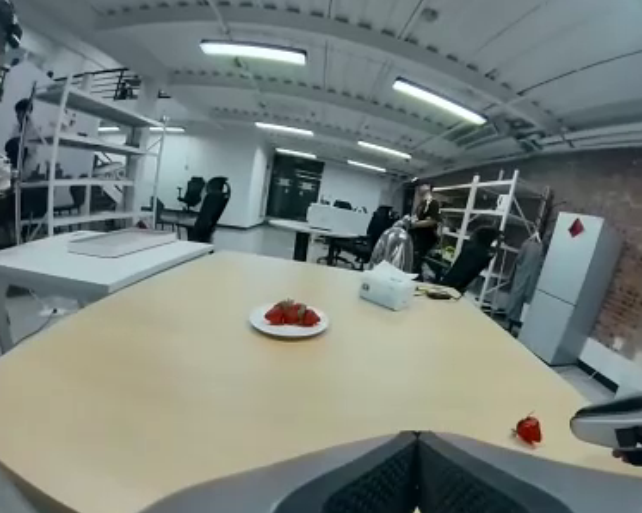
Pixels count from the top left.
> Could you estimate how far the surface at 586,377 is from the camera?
1.46 metres
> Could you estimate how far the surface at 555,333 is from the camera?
1.69 metres
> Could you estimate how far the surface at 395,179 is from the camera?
5.12 metres
